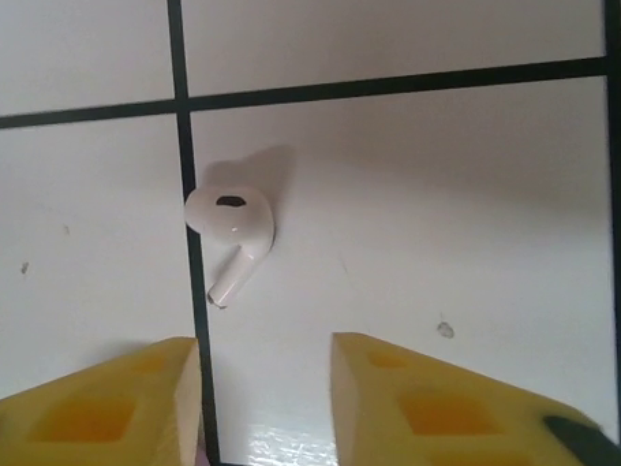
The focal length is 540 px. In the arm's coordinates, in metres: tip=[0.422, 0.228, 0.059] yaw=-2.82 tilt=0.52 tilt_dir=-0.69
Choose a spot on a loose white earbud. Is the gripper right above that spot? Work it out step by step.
Loose white earbud: at (231, 227)
Spot straight below the gripper: (316, 295)
Gap right in the image ≈ -0.019 m
Gap up in the image ≈ 0.018 m
Image right, in the arm's axes = (cos(yaw), sin(yaw)) = (cos(-2.82), sin(-2.82)) = (-0.949, -0.316)
Image up, in the arm's axes = (-sin(yaw), cos(yaw)) = (0.316, -0.949)
Move = gap right * image right + gap up * image up = -0.019 * (-0.949, -0.316) + 0.018 * (0.316, -0.949) = (0.024, -0.011) m
Goal = tip + move = (0.422, 0.228) + (0.024, -0.011) = (0.446, 0.217) m
Distance to move = sqrt(0.024^2 + (-0.011)^2) = 0.026 m
Lined up (within 0.02 m)? 0.026 >= 0.02, so no
